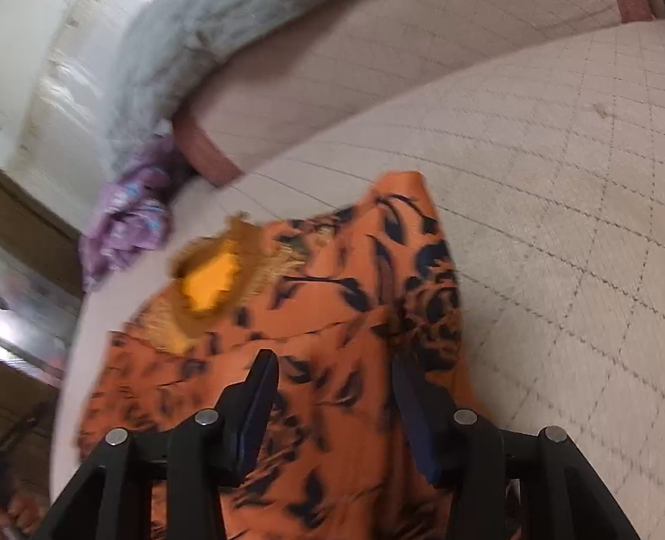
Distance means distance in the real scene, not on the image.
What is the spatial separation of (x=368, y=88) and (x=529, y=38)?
0.216 metres

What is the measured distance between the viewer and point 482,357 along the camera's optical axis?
0.446ft

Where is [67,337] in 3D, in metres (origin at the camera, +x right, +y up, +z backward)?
(-0.958, -0.243, -0.817)

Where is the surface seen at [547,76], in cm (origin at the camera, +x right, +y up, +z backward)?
(20.3, 18.4, -20.2)

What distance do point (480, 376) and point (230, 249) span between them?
9.12 inches

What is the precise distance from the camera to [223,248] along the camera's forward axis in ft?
0.945

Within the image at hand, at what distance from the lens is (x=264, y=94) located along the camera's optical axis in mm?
354

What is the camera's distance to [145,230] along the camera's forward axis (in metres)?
0.448

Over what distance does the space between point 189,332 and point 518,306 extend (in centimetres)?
26.6

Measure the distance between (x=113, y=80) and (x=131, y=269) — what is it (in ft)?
1.122

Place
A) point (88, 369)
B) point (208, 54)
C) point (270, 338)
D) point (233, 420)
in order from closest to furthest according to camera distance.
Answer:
point (233, 420) < point (270, 338) < point (208, 54) < point (88, 369)

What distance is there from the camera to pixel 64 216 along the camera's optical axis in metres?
0.878

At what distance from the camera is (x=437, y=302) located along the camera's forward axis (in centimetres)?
13.5

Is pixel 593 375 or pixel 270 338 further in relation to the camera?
pixel 270 338

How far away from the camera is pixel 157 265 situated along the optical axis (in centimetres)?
43.5

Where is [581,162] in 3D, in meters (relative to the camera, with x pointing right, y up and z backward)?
(0.161, 0.070, -0.148)

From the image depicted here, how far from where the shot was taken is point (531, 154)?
0.576 ft

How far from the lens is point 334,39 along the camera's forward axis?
0.290 m

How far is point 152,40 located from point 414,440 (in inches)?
18.28

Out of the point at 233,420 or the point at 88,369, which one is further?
the point at 88,369

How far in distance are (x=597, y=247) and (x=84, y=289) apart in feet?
4.434

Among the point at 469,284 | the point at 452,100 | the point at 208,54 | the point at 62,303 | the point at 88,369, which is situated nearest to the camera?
the point at 469,284
